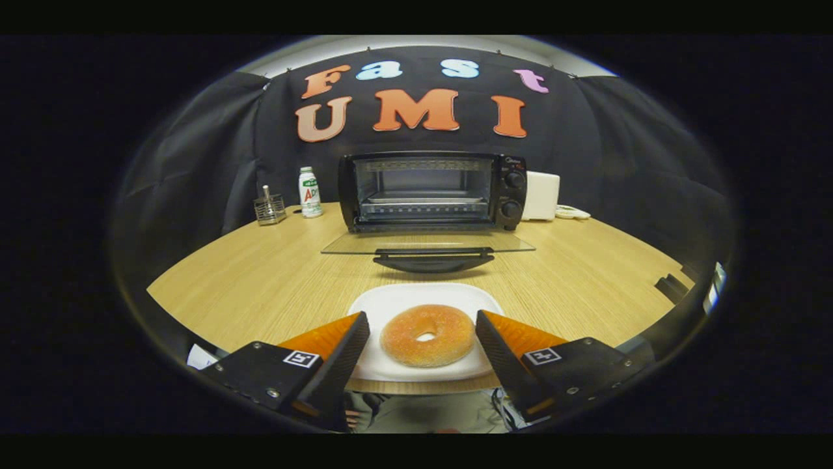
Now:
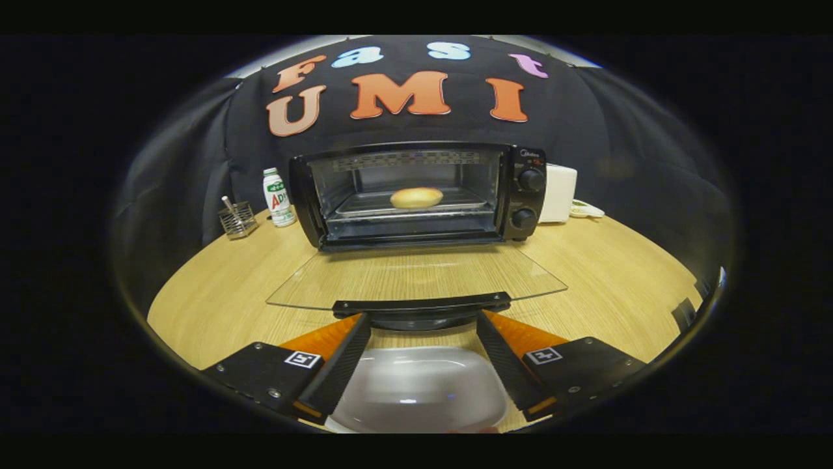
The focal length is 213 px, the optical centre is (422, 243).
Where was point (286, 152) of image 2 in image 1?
[311, 157]
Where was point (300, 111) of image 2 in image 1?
[328, 119]
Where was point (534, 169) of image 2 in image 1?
[516, 171]
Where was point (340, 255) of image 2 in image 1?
[366, 234]
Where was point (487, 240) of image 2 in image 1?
[483, 225]
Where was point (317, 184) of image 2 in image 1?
[358, 177]
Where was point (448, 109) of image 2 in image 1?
[457, 126]
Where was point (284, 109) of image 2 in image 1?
[313, 116]
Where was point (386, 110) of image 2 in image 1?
[404, 124]
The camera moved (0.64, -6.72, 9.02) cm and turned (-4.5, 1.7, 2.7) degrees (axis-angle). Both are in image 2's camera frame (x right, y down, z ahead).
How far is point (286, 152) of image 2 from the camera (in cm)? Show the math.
Same point in image 1: (311, 157)
Lens distortion: too large to triangulate
Depth by eye ≈ 69.6 cm
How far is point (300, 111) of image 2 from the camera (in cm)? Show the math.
Same point in image 1: (328, 119)
Lens distortion: too large to triangulate
Depth by eye ≈ 59.6 cm
